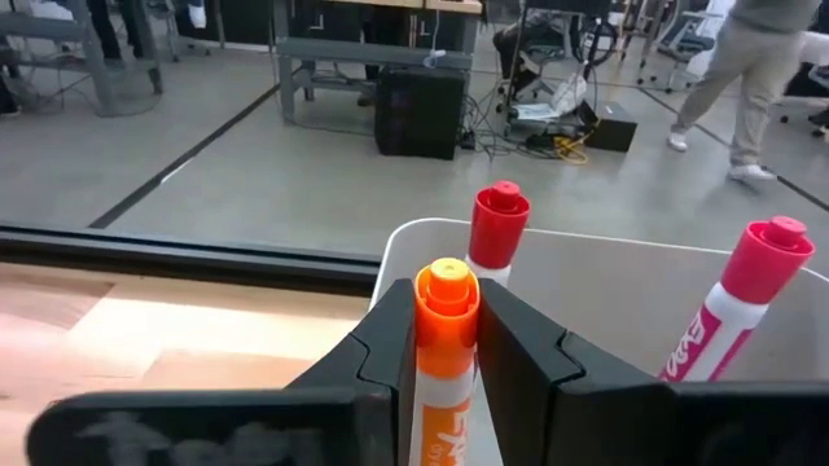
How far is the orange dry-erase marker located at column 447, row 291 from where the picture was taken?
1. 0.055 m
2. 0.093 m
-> 2. 0.093 m
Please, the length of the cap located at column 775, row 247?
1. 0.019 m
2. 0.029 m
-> 2. 0.029 m
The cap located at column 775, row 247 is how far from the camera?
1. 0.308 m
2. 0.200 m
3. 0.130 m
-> 3. 0.130 m
